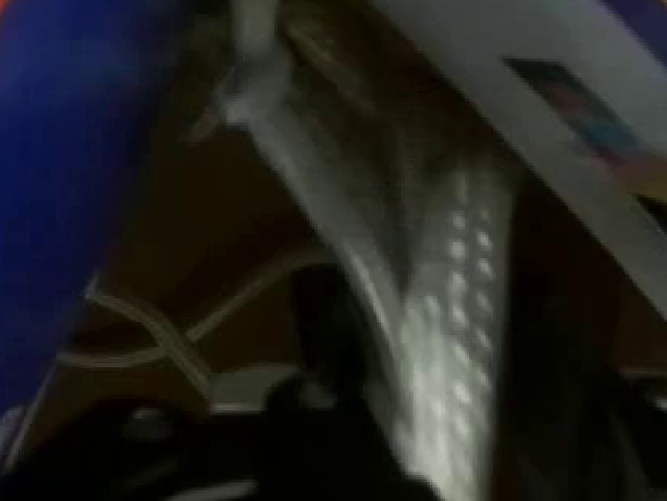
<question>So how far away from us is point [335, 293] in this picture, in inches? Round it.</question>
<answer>6 inches</answer>
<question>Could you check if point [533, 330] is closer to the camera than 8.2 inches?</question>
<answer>yes</answer>
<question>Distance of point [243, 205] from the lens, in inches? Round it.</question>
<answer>13 inches</answer>
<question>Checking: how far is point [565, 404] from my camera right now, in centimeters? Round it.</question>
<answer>15 centimeters</answer>
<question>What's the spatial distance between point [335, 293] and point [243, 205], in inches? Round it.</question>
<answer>7 inches</answer>
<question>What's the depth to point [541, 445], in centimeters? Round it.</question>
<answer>15 centimeters</answer>
